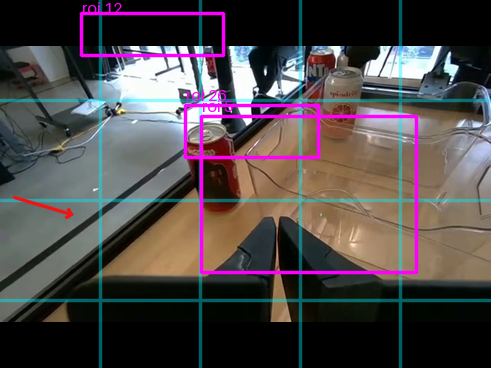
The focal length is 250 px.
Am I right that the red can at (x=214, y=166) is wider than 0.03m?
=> yes
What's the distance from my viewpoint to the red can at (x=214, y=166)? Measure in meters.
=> approximately 0.322m
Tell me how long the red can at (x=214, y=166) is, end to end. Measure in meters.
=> approximately 0.129m
